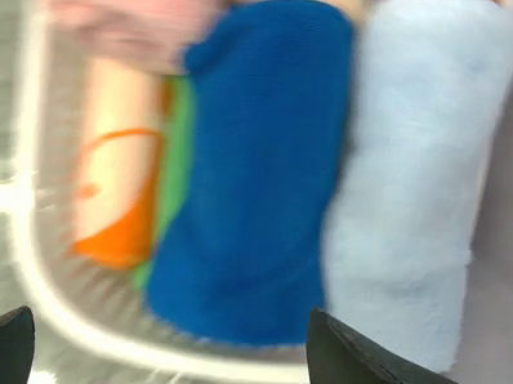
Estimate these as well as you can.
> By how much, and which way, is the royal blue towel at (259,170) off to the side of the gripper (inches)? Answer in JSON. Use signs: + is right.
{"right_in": 1.5}
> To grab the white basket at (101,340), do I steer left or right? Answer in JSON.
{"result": "left"}
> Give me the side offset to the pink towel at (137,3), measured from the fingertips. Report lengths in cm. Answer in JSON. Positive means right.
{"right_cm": -1.6}
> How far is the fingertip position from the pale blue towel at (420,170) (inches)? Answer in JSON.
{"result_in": 5.8}
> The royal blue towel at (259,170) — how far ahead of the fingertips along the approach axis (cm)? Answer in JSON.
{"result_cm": 9.8}
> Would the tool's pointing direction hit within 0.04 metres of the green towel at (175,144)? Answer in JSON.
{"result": false}
